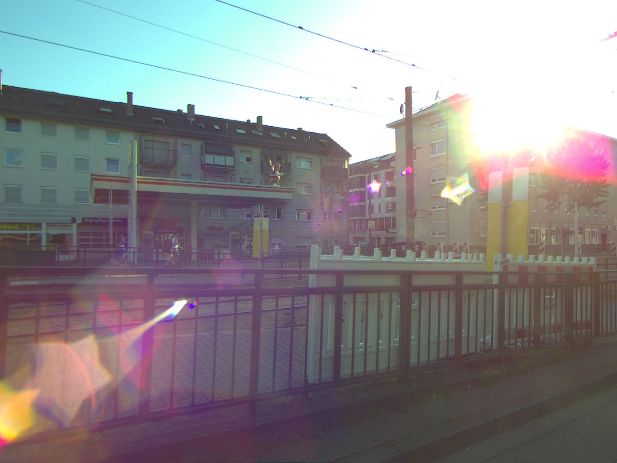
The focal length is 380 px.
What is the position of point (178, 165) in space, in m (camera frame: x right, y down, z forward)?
(-12.87, -6.23, 37.17)

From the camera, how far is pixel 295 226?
1726 inches

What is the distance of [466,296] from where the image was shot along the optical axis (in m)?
4.09

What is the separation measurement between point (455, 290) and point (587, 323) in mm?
3042

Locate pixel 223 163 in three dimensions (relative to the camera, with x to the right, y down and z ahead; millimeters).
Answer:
(-8644, -6682, 38315)

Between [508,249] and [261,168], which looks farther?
[261,168]

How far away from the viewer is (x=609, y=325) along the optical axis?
222 inches

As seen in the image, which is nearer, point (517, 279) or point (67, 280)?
point (517, 279)

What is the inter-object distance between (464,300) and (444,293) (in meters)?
0.33

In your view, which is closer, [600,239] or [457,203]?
[457,203]

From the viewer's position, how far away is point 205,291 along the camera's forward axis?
9909 millimetres

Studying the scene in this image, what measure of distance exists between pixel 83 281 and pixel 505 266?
933cm

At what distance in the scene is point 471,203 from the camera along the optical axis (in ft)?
122

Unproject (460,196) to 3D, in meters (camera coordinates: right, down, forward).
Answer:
(14.73, -3.23, 37.53)

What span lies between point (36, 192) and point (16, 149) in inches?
144

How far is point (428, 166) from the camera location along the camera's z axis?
40968mm

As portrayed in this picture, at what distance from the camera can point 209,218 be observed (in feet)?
127

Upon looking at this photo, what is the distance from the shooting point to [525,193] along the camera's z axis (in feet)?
140

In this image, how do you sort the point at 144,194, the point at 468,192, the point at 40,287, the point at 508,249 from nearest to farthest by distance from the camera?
the point at 508,249 → the point at 40,287 → the point at 144,194 → the point at 468,192

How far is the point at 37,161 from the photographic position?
31307 mm

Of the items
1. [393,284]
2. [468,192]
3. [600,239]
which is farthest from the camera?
[600,239]

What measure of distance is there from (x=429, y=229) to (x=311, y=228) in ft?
43.2

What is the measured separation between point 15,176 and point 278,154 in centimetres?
2483
